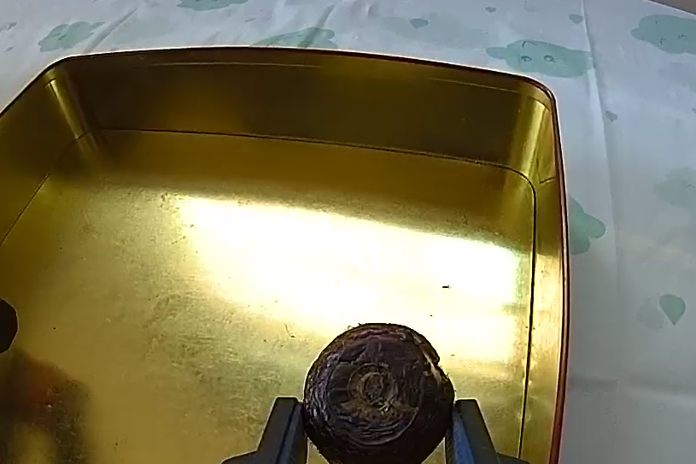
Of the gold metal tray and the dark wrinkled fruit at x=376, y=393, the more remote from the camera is the gold metal tray.
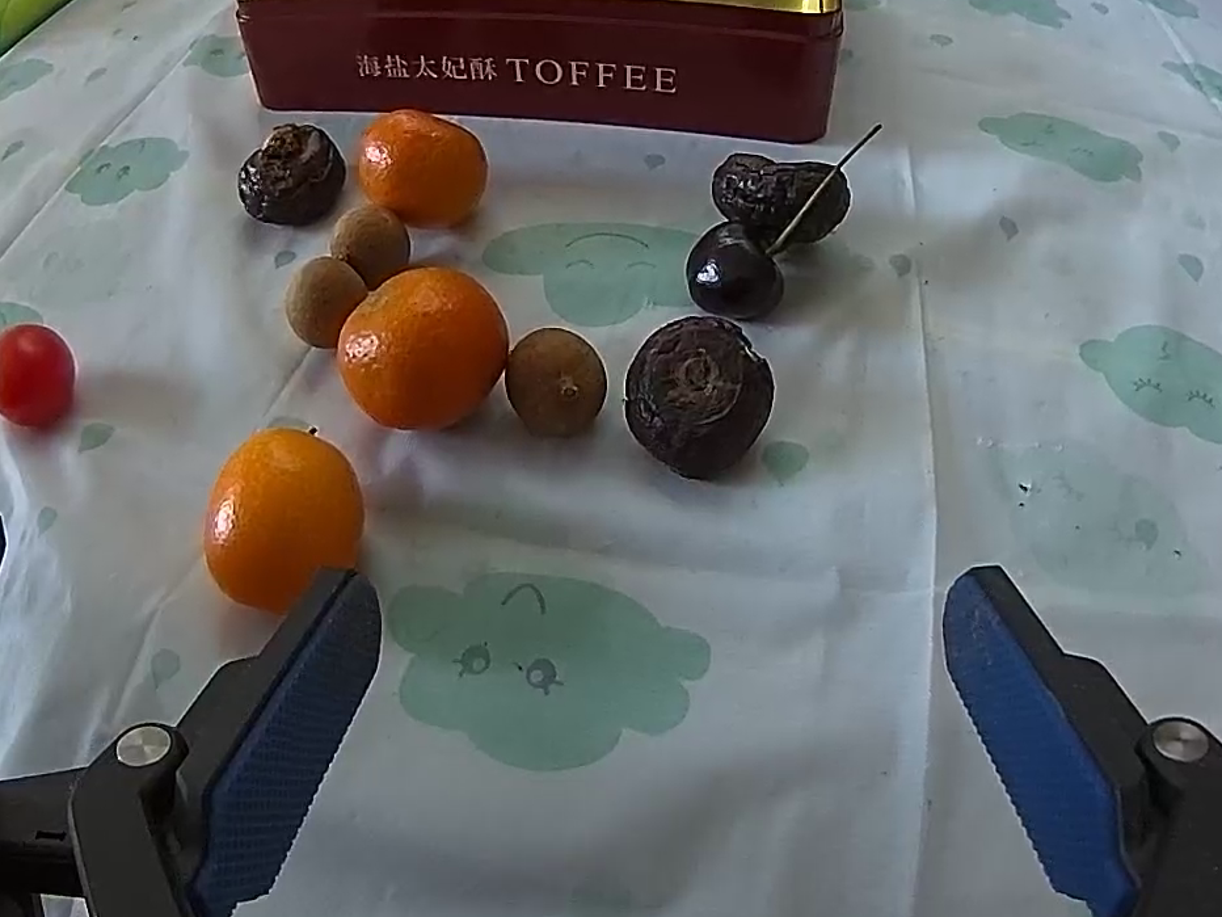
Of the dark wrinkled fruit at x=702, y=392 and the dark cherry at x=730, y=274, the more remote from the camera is the dark cherry.
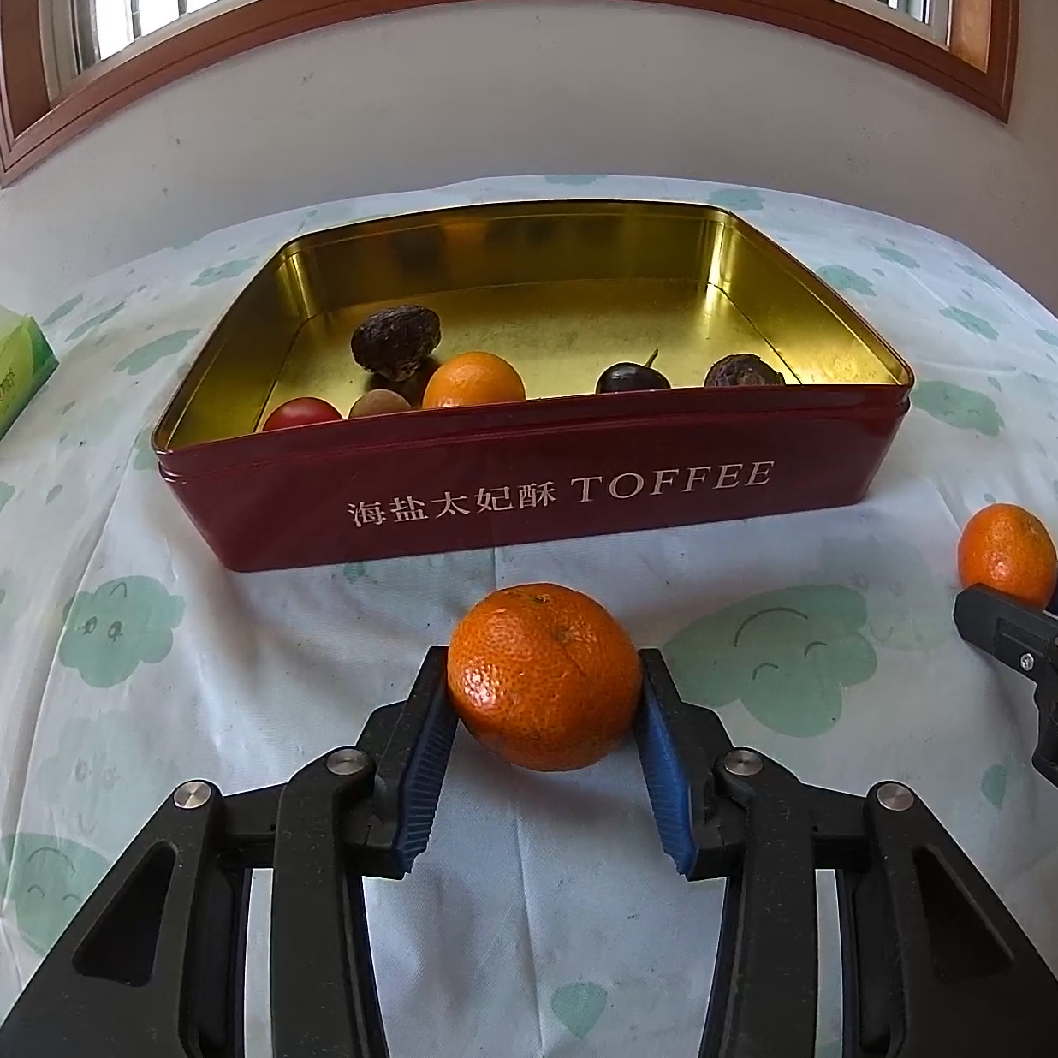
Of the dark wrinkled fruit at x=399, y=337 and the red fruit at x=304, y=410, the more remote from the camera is the dark wrinkled fruit.
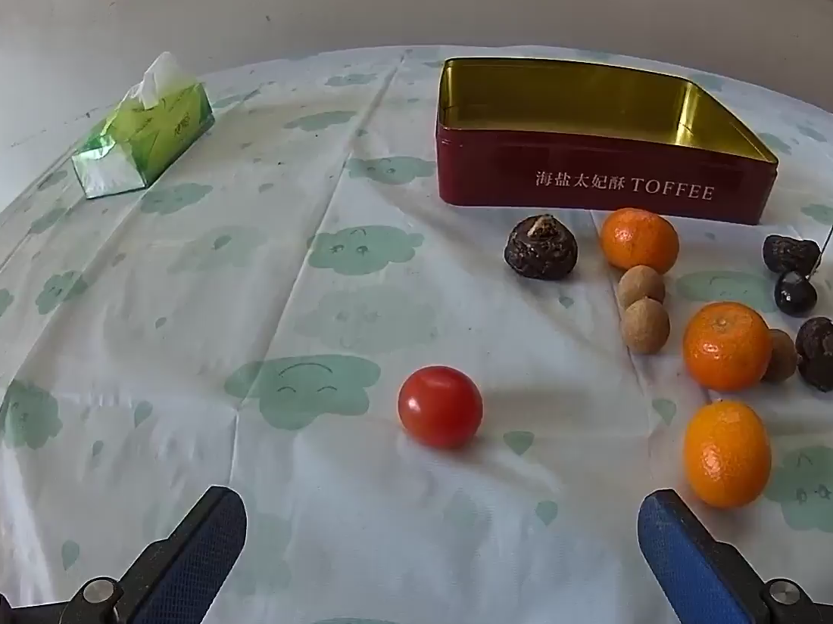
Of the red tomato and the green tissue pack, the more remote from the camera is the green tissue pack.
